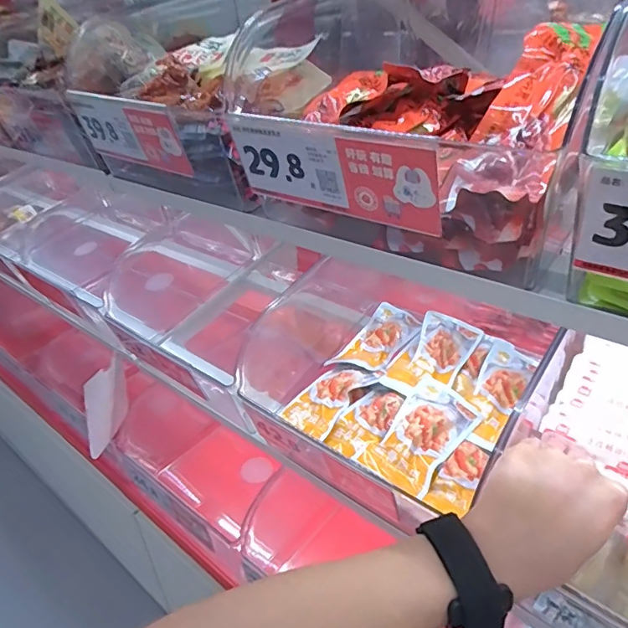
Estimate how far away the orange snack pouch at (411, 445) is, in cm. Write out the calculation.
Endpoints: (455, 392), (388, 482)
True span ≈ 10.9 cm
Span in the image = √((455 - 388)² + (482 - 392)²) = 112 px
Focal length ≈ 480 px
Depth = focal length · true span / span in the image = 480 · 10.9 / 112 = 46.7 cm
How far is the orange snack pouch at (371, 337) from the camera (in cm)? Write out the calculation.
Endpoints: (386, 302), (327, 365)
True span ≈ 10.8 cm
Span in the image = √((386 - 327)² + (365 - 302)²) = 86 px
Depth = focal length · true span / span in the image = 480 · 10.8 / 86 = 60.3 cm
